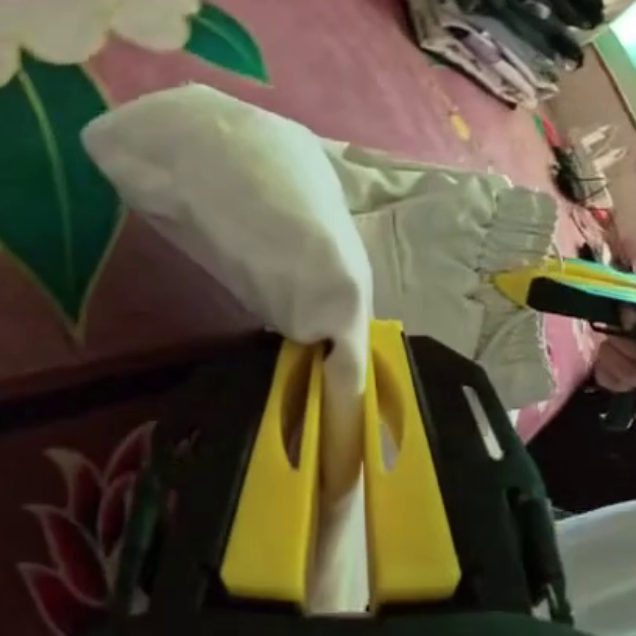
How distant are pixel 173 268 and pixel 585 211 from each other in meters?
1.13

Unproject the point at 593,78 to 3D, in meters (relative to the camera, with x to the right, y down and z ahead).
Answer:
(0.883, -0.786, 1.134)

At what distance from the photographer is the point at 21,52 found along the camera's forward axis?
248 mm

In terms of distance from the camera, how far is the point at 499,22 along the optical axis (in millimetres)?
667

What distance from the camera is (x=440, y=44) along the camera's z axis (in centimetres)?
70.5

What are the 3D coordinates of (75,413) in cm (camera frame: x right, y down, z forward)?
(-12.9, 5.0, 21.1)

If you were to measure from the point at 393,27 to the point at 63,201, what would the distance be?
67.5 centimetres

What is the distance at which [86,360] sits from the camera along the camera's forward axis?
0.23 metres

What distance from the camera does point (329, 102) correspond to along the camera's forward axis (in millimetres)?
463

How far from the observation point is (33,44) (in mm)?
255

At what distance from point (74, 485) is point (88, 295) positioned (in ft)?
0.35

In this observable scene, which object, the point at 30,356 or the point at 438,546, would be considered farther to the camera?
the point at 30,356

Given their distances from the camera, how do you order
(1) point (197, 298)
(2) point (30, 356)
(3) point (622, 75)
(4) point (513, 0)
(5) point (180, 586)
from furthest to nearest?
(3) point (622, 75) > (4) point (513, 0) > (1) point (197, 298) > (2) point (30, 356) > (5) point (180, 586)

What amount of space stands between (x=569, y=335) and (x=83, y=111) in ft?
2.64

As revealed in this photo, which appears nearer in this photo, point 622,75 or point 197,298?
point 197,298

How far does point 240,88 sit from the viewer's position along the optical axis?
379mm

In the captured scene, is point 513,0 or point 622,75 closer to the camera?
point 513,0

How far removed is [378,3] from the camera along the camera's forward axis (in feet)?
2.19

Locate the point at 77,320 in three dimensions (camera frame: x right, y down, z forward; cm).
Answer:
(-13.8, 0.1, 23.1)

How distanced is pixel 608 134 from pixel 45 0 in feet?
4.42

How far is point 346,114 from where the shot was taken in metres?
0.48

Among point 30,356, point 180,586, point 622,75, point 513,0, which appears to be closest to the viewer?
point 180,586

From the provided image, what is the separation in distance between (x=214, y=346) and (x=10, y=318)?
0.12 m
